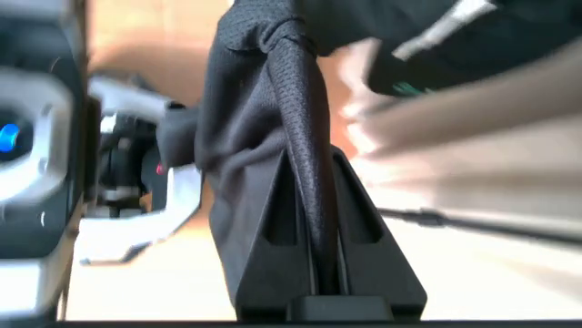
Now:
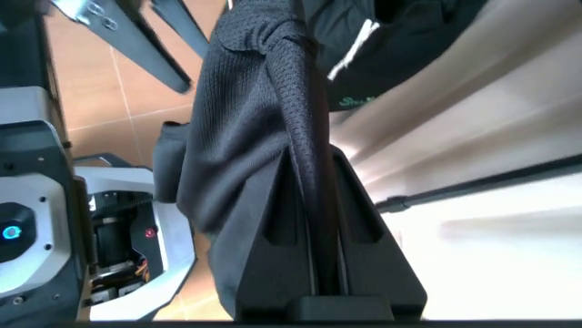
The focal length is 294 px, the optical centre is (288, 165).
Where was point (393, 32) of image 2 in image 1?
[498, 19]
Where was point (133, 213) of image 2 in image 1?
[150, 143]
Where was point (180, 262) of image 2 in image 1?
[184, 205]
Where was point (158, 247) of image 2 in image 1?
[166, 184]
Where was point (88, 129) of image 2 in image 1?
[124, 43]
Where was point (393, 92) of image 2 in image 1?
[457, 90]
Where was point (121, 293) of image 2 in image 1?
[121, 214]
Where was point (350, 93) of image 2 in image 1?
[411, 78]
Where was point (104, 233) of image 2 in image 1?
[116, 155]
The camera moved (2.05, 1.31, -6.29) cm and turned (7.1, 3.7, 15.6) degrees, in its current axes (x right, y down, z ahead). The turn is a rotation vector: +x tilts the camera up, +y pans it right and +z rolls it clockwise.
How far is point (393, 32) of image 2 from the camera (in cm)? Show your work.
Match in image 1: (498, 19)
Lens distortion: small
Without the rotation = (498, 19) rotated by (-7.1, -3.7, -15.6) degrees = (422, 23)
Disparity in x = 422 - 393 = 29 px
Pixels from centre = 422 - 288 = 134 px
Depth = (focal length * move right - pixels from centre * move ahead) / disparity = (294 * 2.05 - 134 * (-6.29)) / 29 = (602.7 - (-842.86)) / 29 = 1445.56 / 29 = 49.8 cm
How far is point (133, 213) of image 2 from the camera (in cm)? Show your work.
Match in image 1: (150, 143)
Lens distortion: small
Without the rotation = (150, 143) rotated by (-7.1, -3.7, -15.6) degrees = (129, 221)
Disparity in y = 221 - 213 = 8 px, too small to triangulate
Depth by eye ~ 92.7 cm
